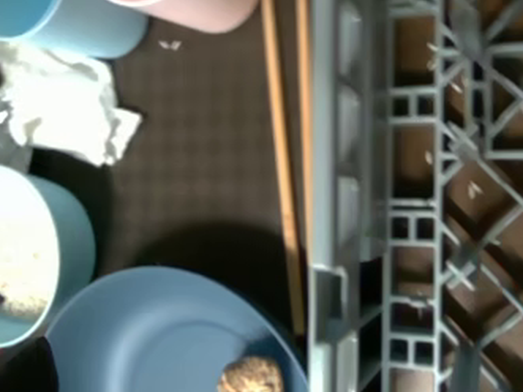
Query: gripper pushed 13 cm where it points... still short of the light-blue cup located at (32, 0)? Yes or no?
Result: yes
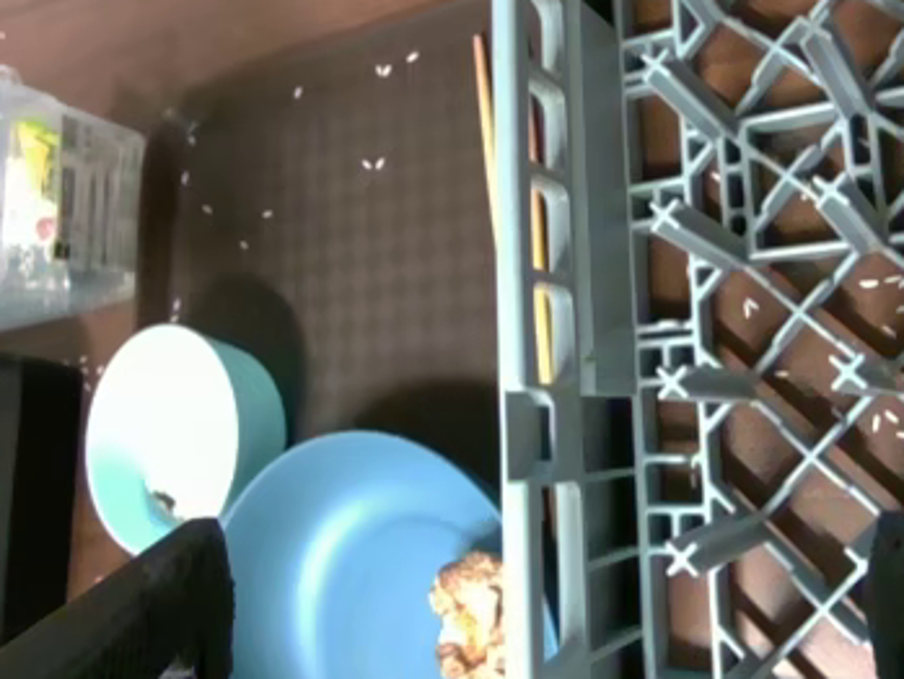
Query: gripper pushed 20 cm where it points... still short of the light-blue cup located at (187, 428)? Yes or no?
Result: yes
